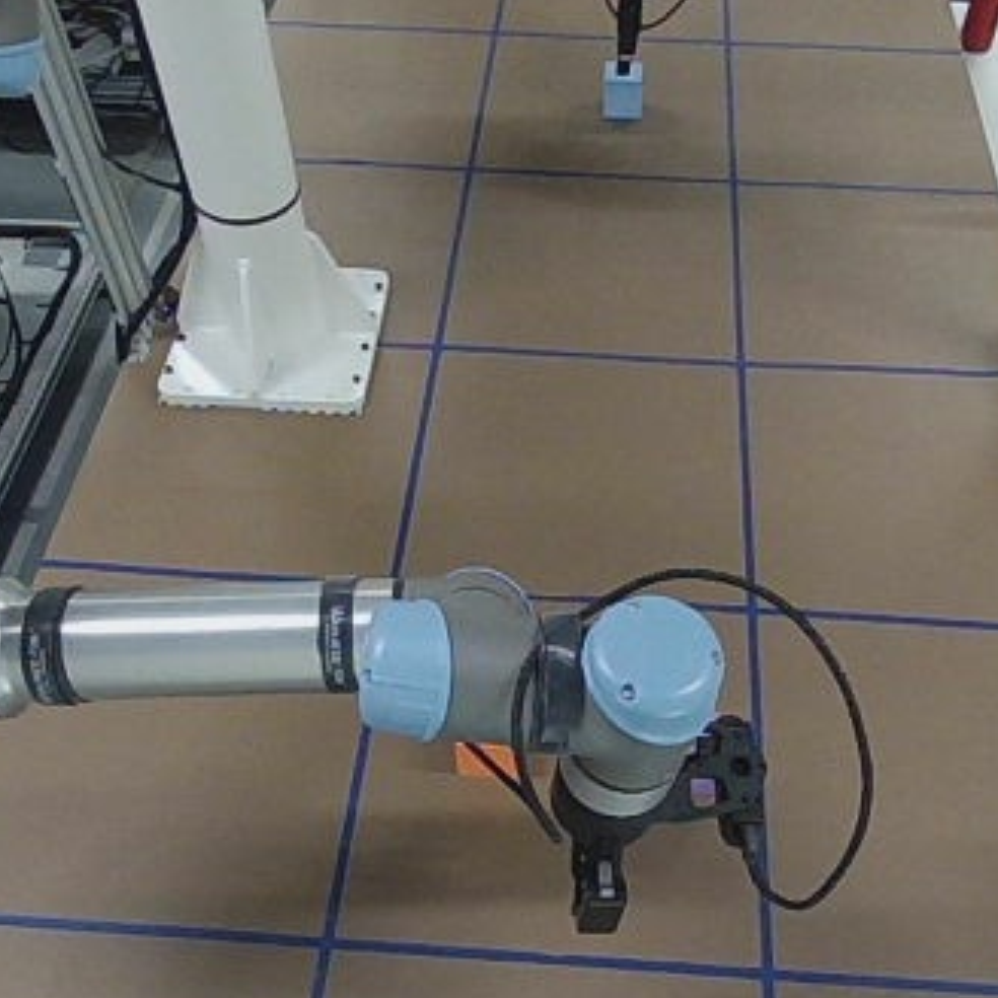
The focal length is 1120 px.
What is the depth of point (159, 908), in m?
1.036
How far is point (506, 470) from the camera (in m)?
1.350
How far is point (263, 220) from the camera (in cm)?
127.1
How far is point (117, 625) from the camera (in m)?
0.719
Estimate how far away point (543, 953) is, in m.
1.014
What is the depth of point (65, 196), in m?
1.286
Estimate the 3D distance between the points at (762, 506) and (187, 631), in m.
0.787
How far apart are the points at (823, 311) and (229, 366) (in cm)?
78.9
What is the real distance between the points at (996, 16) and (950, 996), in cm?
187.9
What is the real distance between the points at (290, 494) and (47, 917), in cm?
53.9
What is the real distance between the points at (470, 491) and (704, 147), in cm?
78.8
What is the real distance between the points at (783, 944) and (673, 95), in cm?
140.8
